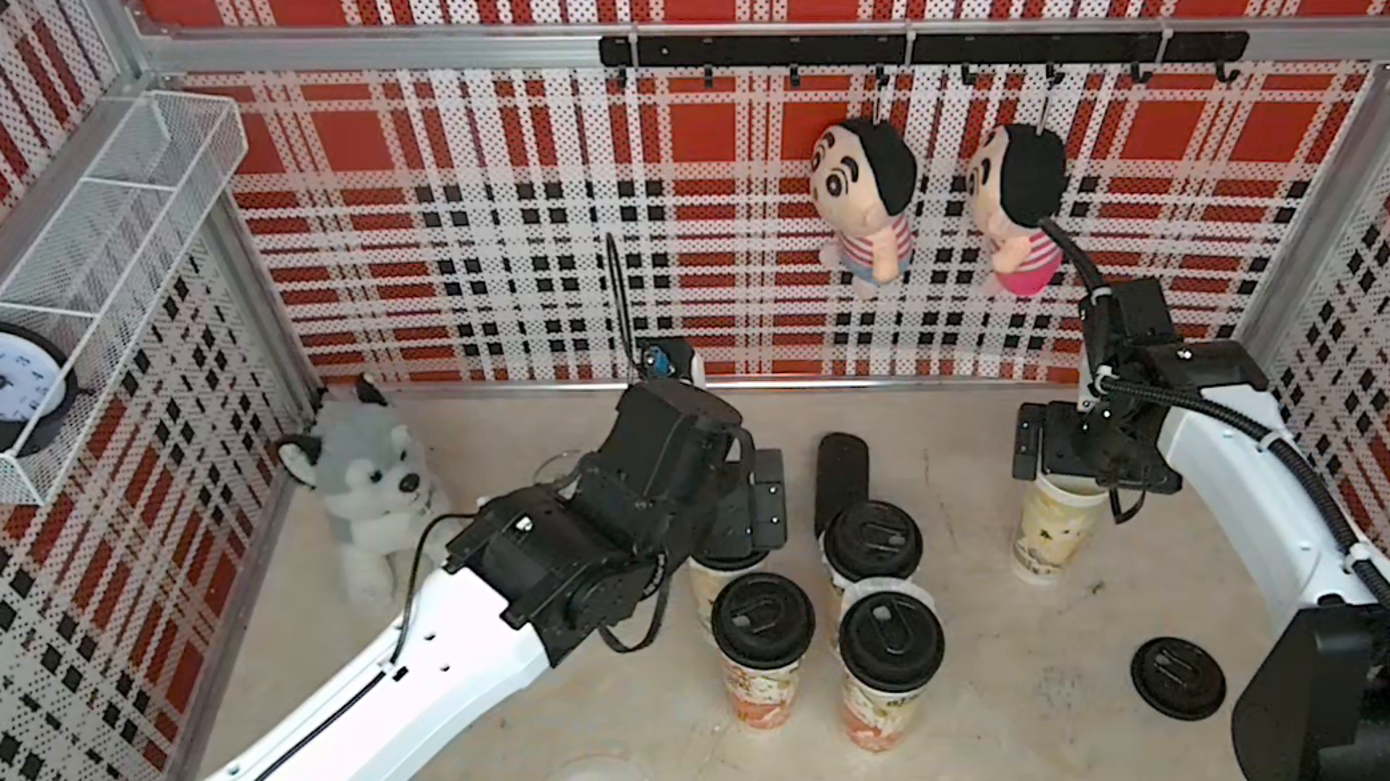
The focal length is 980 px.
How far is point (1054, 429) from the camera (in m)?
0.842
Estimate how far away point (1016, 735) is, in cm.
94.1
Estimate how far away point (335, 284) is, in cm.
115.7
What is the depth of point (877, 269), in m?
0.999
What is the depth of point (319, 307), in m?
1.181
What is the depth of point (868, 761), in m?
0.912
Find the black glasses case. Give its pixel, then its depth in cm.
(844, 463), 113.7 cm
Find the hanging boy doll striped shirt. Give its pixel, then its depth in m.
(864, 179), 0.929 m
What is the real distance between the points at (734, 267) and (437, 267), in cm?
34.9
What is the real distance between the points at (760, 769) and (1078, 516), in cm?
39.2
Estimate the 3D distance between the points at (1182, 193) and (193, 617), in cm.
115.9
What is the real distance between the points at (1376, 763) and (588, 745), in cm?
64.7
